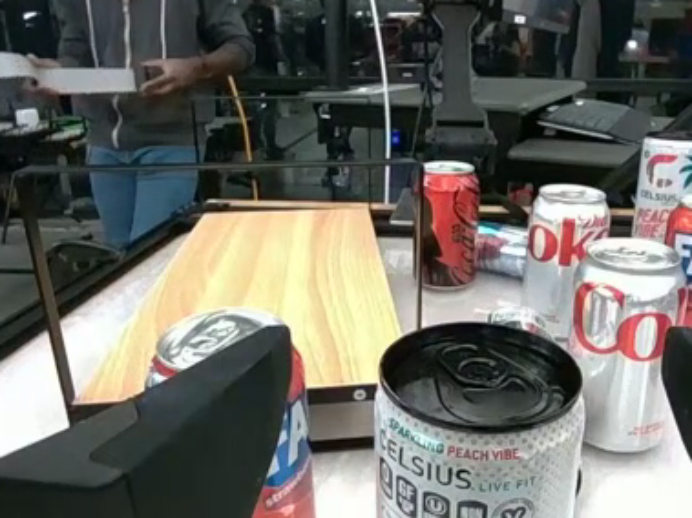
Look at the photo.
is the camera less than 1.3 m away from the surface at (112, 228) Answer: nope
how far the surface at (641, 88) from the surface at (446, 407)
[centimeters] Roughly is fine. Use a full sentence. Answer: The distance of the surface at (641, 88) from the surface at (446, 407) is about 355 cm.
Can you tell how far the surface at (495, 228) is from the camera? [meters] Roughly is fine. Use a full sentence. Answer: From where the picture was taken, the surface at (495, 228) is about 0.63 m away.
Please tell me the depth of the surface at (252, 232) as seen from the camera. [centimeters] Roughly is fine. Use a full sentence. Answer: From the viewpoint of this photo, the surface at (252, 232) is 65 cm away.
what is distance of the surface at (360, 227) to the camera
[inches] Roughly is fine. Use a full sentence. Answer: From the lens, the surface at (360, 227) is about 25 in away.
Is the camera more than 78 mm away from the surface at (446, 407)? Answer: yep
